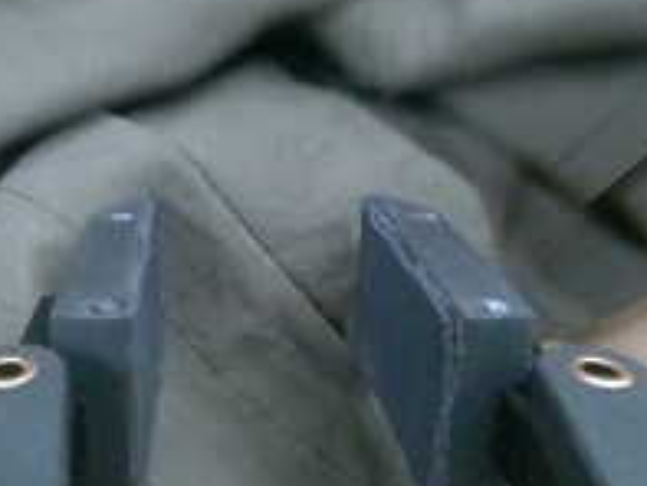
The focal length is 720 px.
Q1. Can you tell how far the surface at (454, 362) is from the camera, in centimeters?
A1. 7.8 cm

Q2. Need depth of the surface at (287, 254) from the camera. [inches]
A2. 5.0 in

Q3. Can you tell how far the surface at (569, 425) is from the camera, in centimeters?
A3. 6.9 cm

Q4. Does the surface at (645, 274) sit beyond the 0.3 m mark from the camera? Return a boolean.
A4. False

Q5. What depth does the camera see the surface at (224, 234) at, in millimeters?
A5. 126 mm

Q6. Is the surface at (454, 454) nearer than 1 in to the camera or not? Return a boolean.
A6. False

